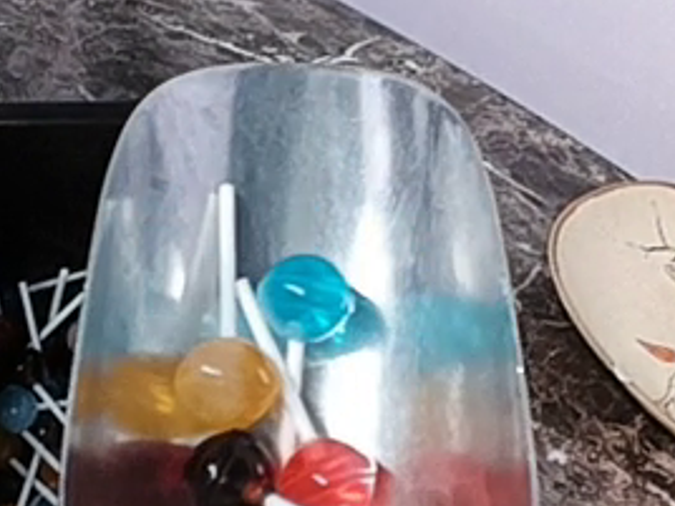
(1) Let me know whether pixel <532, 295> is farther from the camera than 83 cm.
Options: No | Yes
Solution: No
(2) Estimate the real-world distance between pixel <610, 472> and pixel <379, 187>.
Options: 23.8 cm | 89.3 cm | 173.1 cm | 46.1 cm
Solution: 23.8 cm
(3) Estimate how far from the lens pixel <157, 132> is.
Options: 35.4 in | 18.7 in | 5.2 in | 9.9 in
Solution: 5.2 in
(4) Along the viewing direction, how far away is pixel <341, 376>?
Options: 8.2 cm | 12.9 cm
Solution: 12.9 cm
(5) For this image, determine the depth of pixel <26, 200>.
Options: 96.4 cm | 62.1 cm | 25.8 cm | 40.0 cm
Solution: 25.8 cm
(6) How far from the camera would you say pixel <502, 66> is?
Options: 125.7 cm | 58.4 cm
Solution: 58.4 cm
